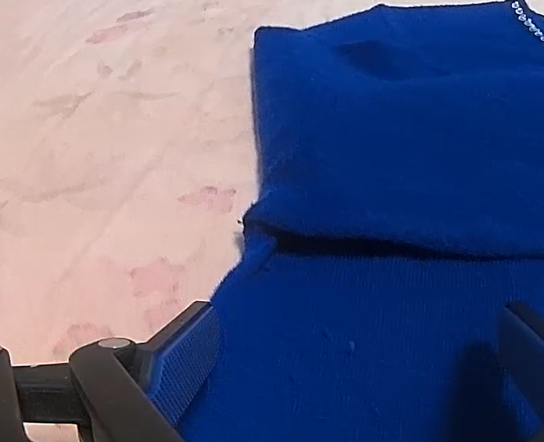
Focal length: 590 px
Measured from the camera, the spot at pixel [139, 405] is 8.3 cm away.
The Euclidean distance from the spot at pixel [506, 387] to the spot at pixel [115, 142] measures 20.6 cm.
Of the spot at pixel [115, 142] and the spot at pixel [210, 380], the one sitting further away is the spot at pixel [115, 142].
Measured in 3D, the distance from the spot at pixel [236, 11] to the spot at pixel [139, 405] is 33.0 cm.
